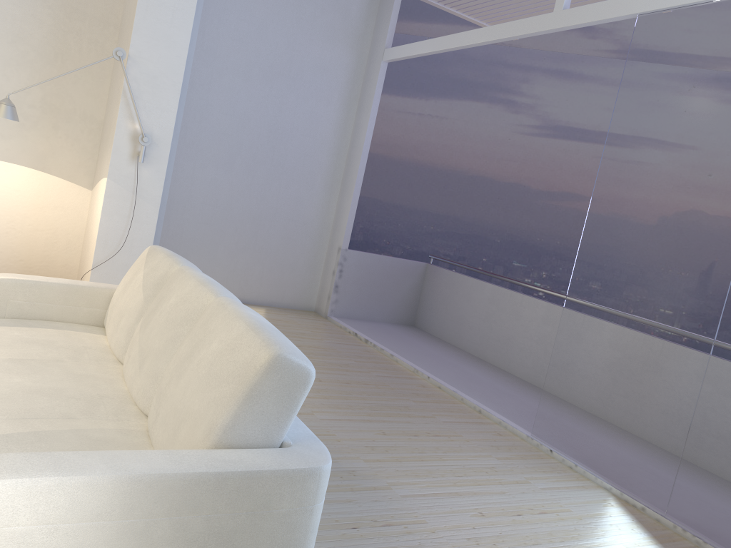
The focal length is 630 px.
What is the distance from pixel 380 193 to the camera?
33.1ft

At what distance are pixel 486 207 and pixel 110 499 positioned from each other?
8593 millimetres

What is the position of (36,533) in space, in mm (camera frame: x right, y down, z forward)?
(-695, 549, 1339)

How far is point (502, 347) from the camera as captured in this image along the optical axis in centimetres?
603

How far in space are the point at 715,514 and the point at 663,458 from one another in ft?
1.15

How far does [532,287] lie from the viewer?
19.1 ft

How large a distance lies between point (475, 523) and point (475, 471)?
613 mm

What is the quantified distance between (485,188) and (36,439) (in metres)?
8.32

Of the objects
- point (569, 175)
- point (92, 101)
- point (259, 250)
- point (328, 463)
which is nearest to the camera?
point (328, 463)

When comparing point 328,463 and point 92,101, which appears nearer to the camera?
point 328,463

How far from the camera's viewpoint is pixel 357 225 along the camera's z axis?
10250 millimetres

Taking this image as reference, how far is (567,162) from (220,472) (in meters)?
8.50

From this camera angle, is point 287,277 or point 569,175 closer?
point 287,277

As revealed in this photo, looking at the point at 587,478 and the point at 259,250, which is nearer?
the point at 587,478

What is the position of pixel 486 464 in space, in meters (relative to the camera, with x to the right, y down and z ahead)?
(0.68, 1.07, 3.54)

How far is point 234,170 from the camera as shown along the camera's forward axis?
6.32 meters

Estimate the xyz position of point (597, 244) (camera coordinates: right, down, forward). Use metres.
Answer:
(1.42, -0.18, 3.88)

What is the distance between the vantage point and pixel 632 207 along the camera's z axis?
369 centimetres

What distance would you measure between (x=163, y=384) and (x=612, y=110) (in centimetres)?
836

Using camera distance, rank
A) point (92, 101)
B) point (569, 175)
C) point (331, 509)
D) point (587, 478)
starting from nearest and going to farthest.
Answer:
point (331, 509)
point (587, 478)
point (92, 101)
point (569, 175)

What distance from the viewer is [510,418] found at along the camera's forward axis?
4416mm

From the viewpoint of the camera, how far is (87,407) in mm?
2183

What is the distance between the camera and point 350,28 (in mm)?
6596
